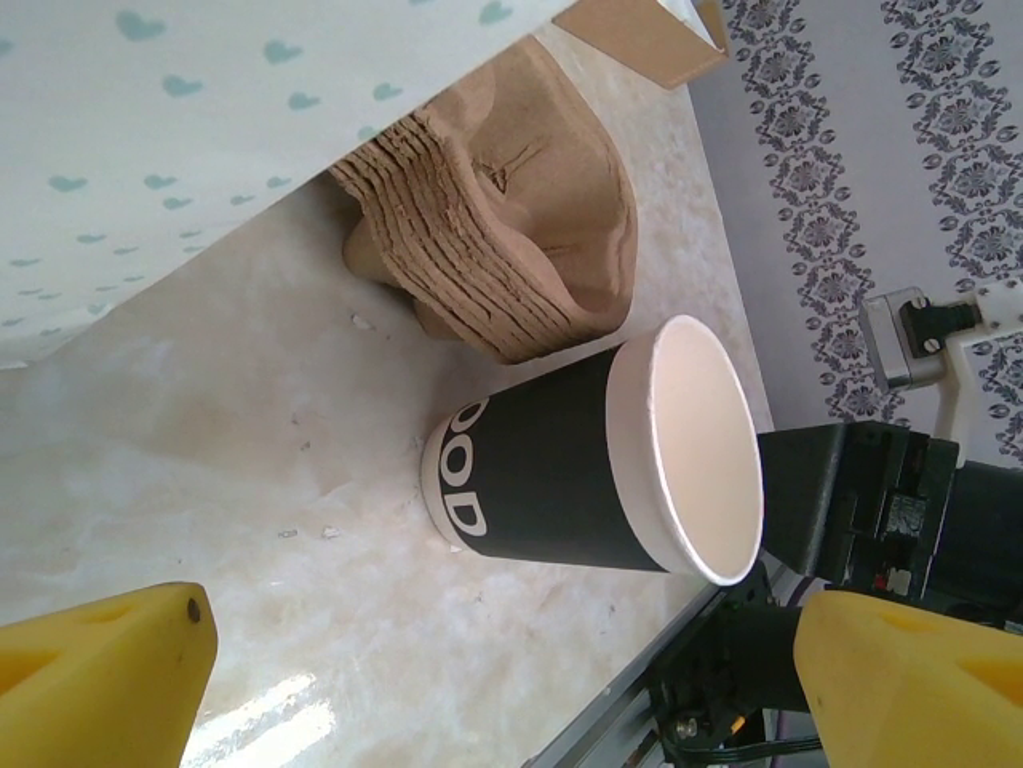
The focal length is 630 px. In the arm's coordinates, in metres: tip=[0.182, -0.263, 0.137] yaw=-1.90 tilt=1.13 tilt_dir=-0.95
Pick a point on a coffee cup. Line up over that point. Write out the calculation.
Coffee cup: pixel (560, 464)
Going straight down, the gripper lands at: (144, 619)
Gap right in the picture ≈ 0.084 m
Gap up in the picture ≈ 0.048 m
Picture right, in the arm's axes = (cos(yaw), sin(yaw)) = (cos(-1.90), sin(-1.90)) = (-0.323, -0.946)
Picture up, in the arm's axes = (-sin(yaw), cos(yaw)) = (0.946, -0.323)
Move = gap right * picture right + gap up * picture up = 0.084 * (-0.323, -0.946) + 0.048 * (0.946, -0.323) = (0.018, -0.095) m
New position = tip + move = (0.182, -0.263) + (0.018, -0.095) = (0.200, -0.358) m
Length of the move = sqrt(0.018^2 + (-0.095)^2) = 0.097 m
Already lined up (within 0.02 m)? 0.097 >= 0.02, so no
